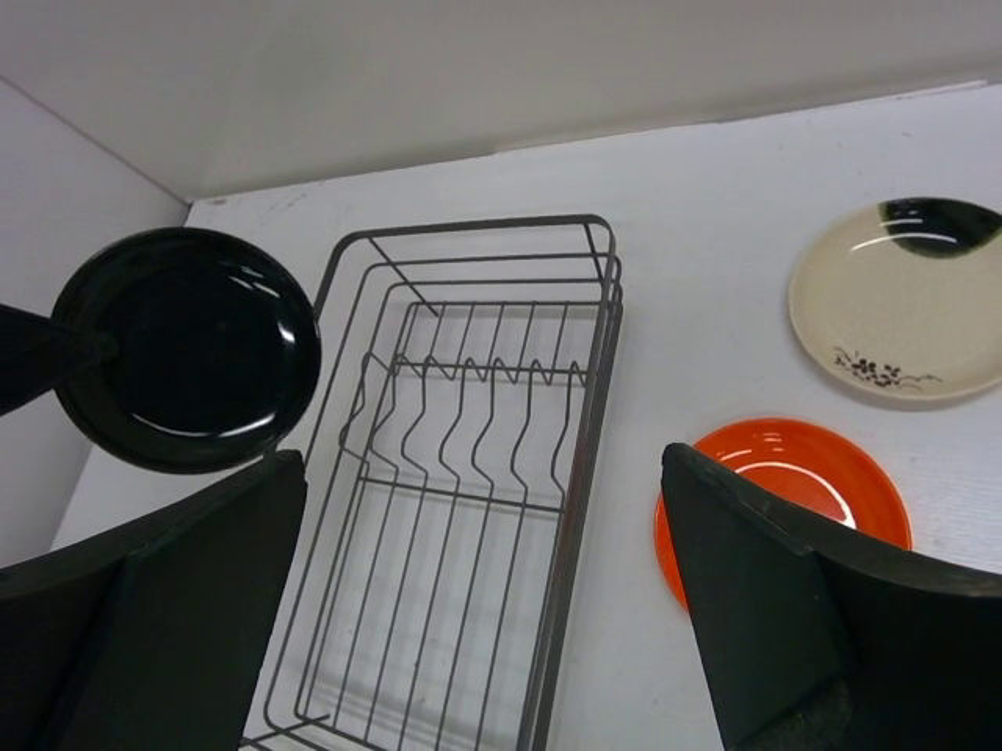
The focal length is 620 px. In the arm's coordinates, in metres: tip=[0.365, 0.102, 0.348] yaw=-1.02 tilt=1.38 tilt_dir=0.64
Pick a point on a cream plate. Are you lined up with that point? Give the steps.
Cream plate: at (896, 290)
Going straight down, the gripper lands at: (696, 611)
Gap right in the image ≈ 0.167 m
Gap up in the image ≈ 0.198 m
Image right, in the arm's axes = (cos(yaw), sin(yaw)) = (cos(-1.02), sin(-1.02)) = (0.523, -0.852)
Image up, in the arm's axes = (-sin(yaw), cos(yaw)) = (0.852, 0.523)
Move = gap right · image right + gap up · image up = 0.167 · (0.523, -0.852) + 0.198 · (0.852, 0.523) = (0.256, -0.039) m
New position = tip + move = (0.365, 0.102) + (0.256, -0.039) = (0.621, 0.063) m
Length of the move = √(0.256² + (-0.039)²) = 0.259 m
Lined up (within 0.02 m)? 0.259 ≥ 0.02, so no
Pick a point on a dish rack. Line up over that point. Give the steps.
Dish rack: at (454, 426)
Going straight down, the gripper lands at: (696, 611)
Gap right in the image ≈ -0.181 m
Gap up in the image ≈ 0.164 m
Image right, in the arm's axes = (cos(yaw), sin(yaw)) = (cos(-1.02), sin(-1.02)) = (0.523, -0.852)
Image up, in the arm's axes = (-sin(yaw), cos(yaw)) = (0.852, 0.523)
Move = gap right · image right + gap up · image up = -0.181 · (0.523, -0.852) + 0.164 · (0.852, 0.523) = (0.045, 0.240) m
New position = tip + move = (0.365, 0.102) + (0.045, 0.240) = (0.410, 0.342) m
Length of the move = √(0.045² + 0.240²) = 0.244 m
Lined up already (within 0.02 m)? 0.244 ≥ 0.02, so no
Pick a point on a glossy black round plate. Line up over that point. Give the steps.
Glossy black round plate: at (207, 384)
Going straight down, the gripper lands at: (696, 611)
Gap right in the image ≈ -0.245 m
Gap up in the image ≈ 0.125 m
Image right, in the arm's axes = (cos(yaw), sin(yaw)) = (cos(-1.02), sin(-1.02)) = (0.523, -0.852)
Image up, in the arm's axes = (-sin(yaw), cos(yaw)) = (0.852, 0.523)
Move = gap right · image right + gap up · image up = -0.245 · (0.523, -0.852) + 0.125 · (0.852, 0.523) = (-0.022, 0.274) m
New position = tip + move = (0.365, 0.102) + (-0.022, 0.274) = (0.343, 0.376) m
Length of the move = √((-0.022)² + 0.274²) = 0.275 m
Lined up already (within 0.02 m)? 0.275 ≥ 0.02, so no
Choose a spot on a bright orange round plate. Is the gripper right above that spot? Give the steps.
Bright orange round plate: at (799, 460)
Going straight down, the gripper lands at: (696, 611)
Gap right in the image ≈ 0.081 m
Gap up in the image ≈ 0.089 m
Image right, in the arm's axes = (cos(yaw), sin(yaw)) = (cos(-1.02), sin(-1.02)) = (0.523, -0.852)
Image up, in the arm's axes = (-sin(yaw), cos(yaw)) = (0.852, 0.523)
Move = gap right · image right + gap up · image up = 0.081 · (0.523, -0.852) + 0.089 · (0.852, 0.523) = (0.118, -0.022) m
New position = tip + move = (0.365, 0.102) + (0.118, -0.022) = (0.483, 0.080) m
Length of the move = √(0.118² + (-0.022)²) = 0.120 m
Lined up (within 0.02 m)? 0.120 ≥ 0.02, so no
